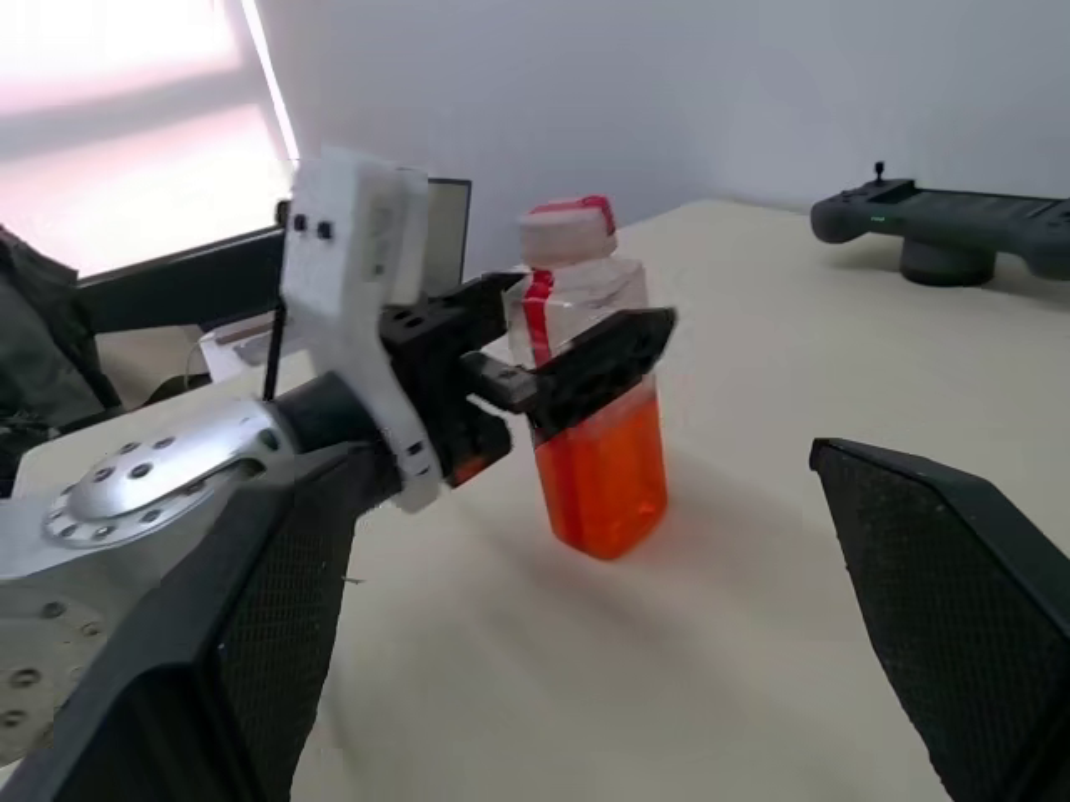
Side to side, the width of the red-and-white cap is about 1.5 inches.
The z-distance from the camera to the red-and-white cap is 10.3 inches.
The camera's distance to the bottle comes out to 11.4 inches.
